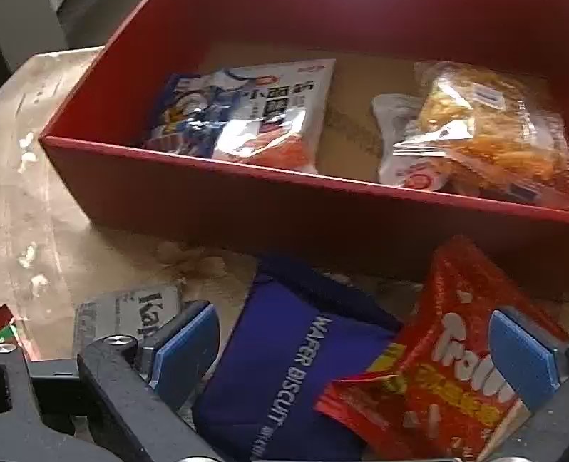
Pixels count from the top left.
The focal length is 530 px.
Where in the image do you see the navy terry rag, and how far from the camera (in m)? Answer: Not in view.
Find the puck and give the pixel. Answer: No puck in view.
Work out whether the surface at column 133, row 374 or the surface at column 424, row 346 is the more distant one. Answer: The surface at column 424, row 346.
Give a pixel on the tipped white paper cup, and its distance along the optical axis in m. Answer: Not in the image.
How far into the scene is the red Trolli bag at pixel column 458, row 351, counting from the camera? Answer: 0.199 meters.
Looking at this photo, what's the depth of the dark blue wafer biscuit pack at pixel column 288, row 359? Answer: 0.211 meters.
